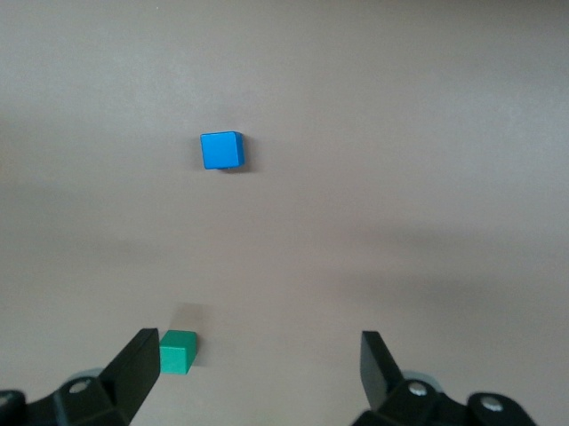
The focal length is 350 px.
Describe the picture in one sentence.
A blue block and a teal block sit on a plain greyish surface, with the black fingers of a gripper at the bottom edge.
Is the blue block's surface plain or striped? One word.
Plain
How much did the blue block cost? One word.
Unknown
How far does the camera sit from the blue cube at 222,150? Give it in cm. Digits only.
47.5
